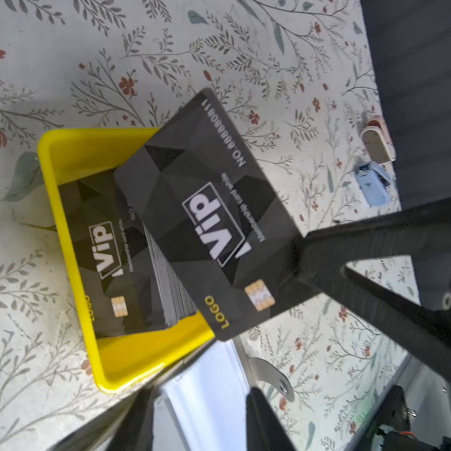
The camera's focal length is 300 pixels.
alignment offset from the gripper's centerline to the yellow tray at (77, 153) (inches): 2.6 to the left, then 2.0 up
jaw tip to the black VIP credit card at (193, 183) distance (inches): 2.9
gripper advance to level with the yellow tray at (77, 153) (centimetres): 11.0
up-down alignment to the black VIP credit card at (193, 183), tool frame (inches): 2.0 up
